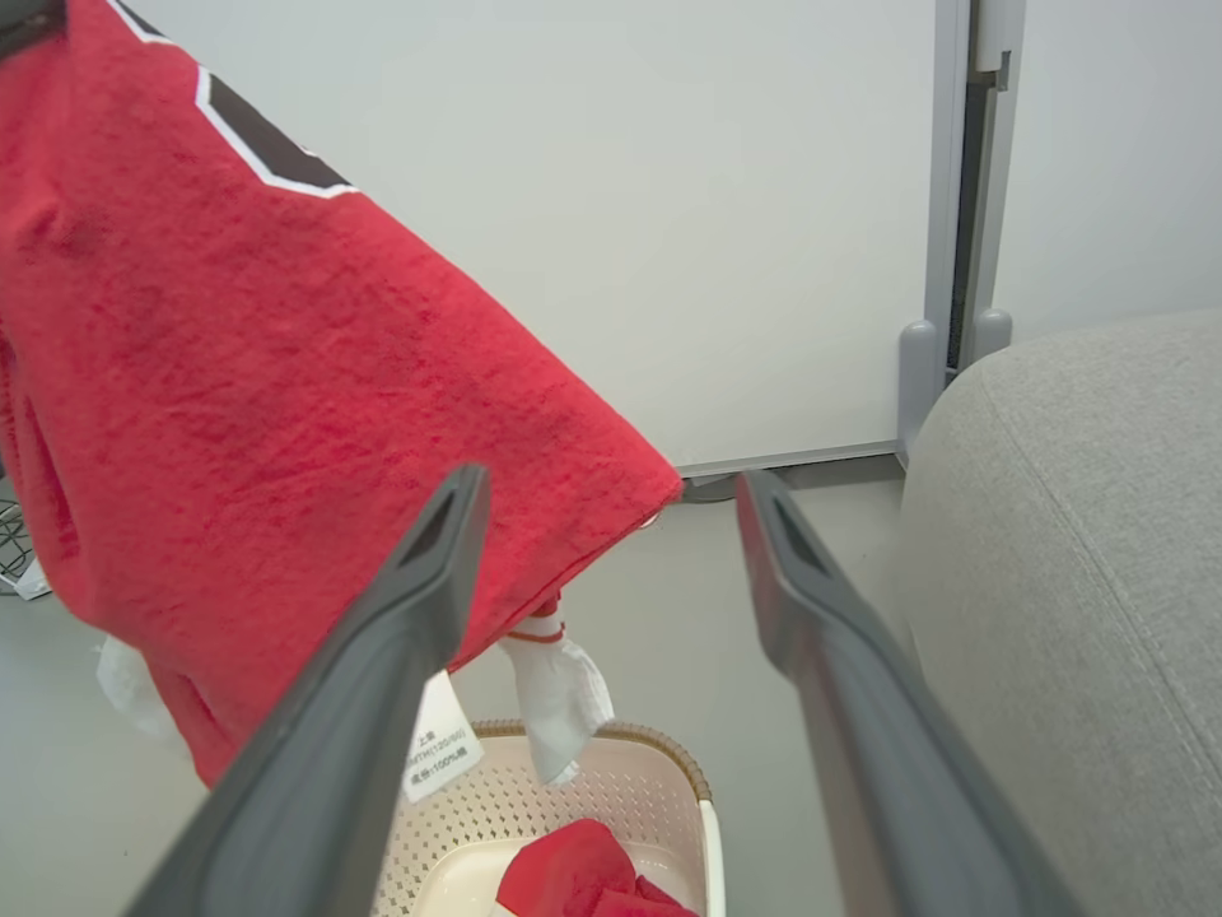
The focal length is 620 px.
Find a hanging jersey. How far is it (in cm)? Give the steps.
Position in the image: (229, 382)
Endpoints: (29, 523), (400, 225)
Size in the image = √((400 − 29)² + (523 − 225)²) = 476 px
Real size ≈ 11.6 cm
Distance from the camera = focal length × real size / size in the image = 620 × 11.6 / 476 = 15.1 cm
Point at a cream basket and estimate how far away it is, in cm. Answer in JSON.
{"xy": [648, 789], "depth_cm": 47.0}
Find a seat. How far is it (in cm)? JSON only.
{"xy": [1183, 572], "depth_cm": 25.0}
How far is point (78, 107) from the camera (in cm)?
12.7
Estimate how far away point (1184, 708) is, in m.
0.22
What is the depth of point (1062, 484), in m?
0.32
